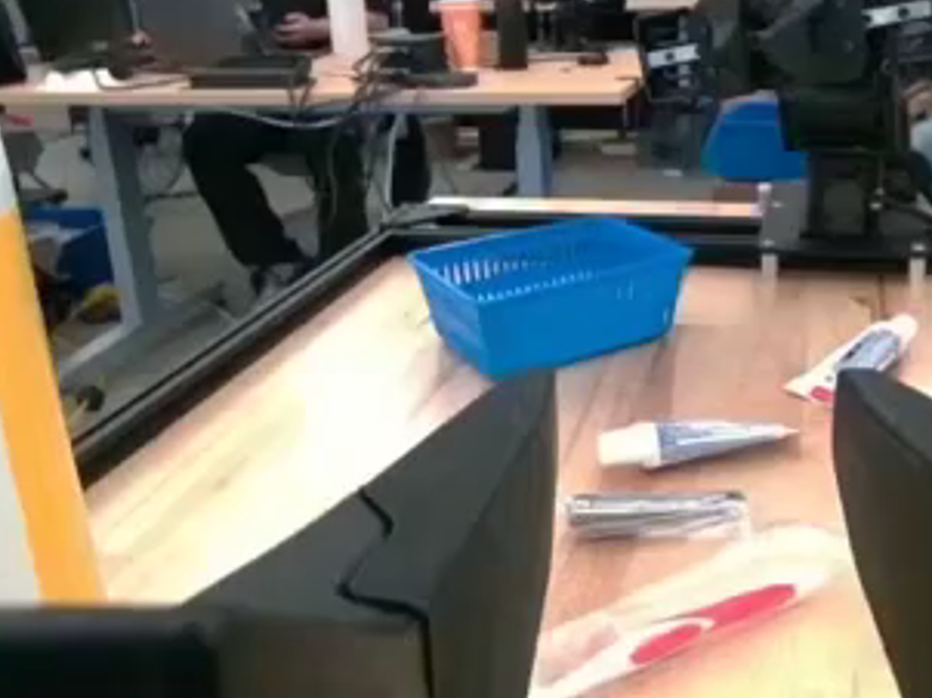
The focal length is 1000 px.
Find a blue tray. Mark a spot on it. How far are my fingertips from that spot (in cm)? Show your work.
Where the fingertips would meet: pixel (702, 421), depth ≈ 11.0 cm
Blue tray: pixel (550, 294), depth ≈ 58.3 cm
Ahead = object depth - fingertip depth = 58.3 - 11.0 = 47.3 cm
Right of the fingertips ≈ -4.5 cm
Down from the fingertips ≈ 0.9 cm
Distance = √(ahead² + right² + down²) = √(47.3² + (-4.5)² + 0.9²) = 47.5 cm
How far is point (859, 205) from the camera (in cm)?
74.5
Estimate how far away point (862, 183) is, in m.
0.741
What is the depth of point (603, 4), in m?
2.718
